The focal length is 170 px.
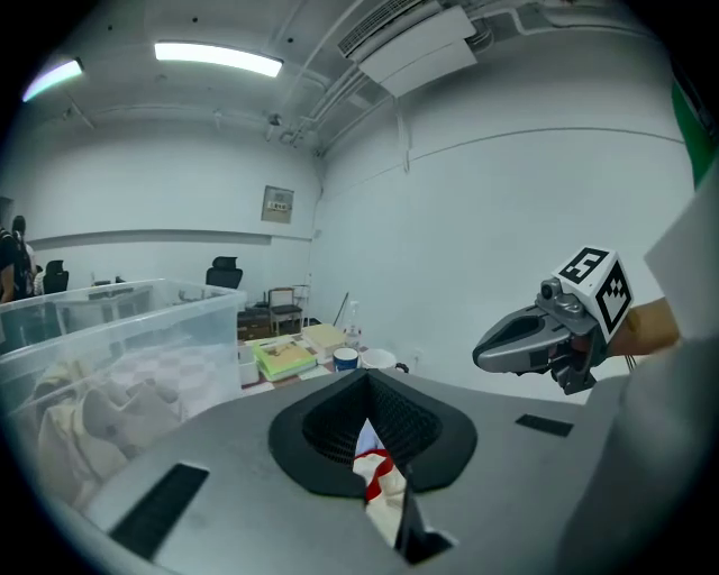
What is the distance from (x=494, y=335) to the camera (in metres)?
0.167

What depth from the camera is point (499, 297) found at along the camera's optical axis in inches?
36.07

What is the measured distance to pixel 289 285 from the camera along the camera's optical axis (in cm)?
272.9

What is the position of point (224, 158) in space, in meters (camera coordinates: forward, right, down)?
(1.646, -1.954, -1.807)

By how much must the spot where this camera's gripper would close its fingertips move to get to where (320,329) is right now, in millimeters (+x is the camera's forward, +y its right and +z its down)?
(648, -202, 145)

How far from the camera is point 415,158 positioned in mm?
1316

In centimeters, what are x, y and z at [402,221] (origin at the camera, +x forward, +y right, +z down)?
(148.0, 36.5, -59.8)

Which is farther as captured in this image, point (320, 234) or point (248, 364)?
point (320, 234)

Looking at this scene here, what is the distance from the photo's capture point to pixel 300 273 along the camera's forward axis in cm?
280.9

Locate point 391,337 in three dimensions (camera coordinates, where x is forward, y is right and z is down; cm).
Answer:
(163.4, 28.4, 50.5)

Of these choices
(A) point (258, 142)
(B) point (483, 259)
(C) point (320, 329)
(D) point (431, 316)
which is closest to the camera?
(C) point (320, 329)

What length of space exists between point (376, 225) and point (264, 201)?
1.795 metres

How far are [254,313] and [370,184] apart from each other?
2.352 metres

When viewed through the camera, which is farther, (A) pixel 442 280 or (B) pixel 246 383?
(A) pixel 442 280

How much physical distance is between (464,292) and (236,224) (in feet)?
9.261

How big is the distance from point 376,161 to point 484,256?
5.088 feet

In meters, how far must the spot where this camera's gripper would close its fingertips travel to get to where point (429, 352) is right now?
1.418

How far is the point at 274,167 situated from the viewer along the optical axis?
7.009ft

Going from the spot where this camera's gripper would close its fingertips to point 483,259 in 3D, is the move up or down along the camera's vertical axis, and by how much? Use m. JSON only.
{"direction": "up", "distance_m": 0.232}

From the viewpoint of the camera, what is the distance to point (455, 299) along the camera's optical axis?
3.776 feet

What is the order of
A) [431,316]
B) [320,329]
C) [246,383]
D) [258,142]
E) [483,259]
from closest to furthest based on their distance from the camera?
[246,383], [320,329], [483,259], [431,316], [258,142]

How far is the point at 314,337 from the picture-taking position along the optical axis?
2.203 feet

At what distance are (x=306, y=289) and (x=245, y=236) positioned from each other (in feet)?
4.225

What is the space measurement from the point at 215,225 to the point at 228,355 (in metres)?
2.535

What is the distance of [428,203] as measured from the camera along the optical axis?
126.7 cm

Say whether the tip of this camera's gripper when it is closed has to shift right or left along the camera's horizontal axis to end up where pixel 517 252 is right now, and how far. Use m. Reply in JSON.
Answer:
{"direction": "right", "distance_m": 0.934}

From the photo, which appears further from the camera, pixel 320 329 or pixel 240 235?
pixel 240 235
